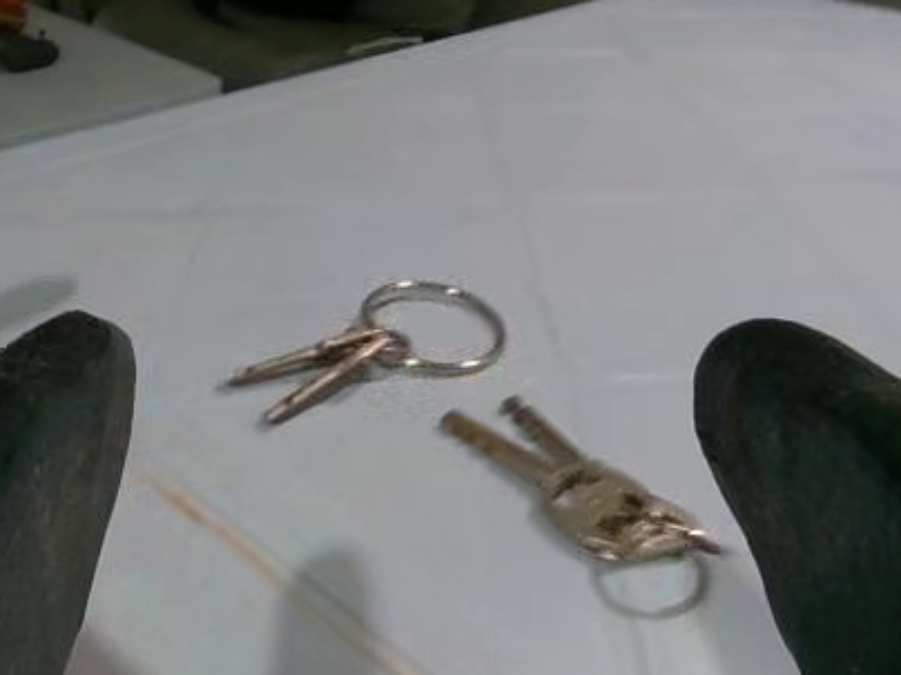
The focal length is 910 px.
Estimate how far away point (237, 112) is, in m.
0.43
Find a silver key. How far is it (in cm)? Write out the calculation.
Position in the image: (598, 506)
Opposite edges: (458, 412), (671, 556)
Span in pixels = √((671 − 458)² + (556 − 412)²) = 257 px
Real span ≈ 6.0 cm
Depth = focal length × real span / span in pixels = 910 × 6.0 / 257 = 21.2 cm
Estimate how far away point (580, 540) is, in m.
0.20
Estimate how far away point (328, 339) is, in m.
0.25
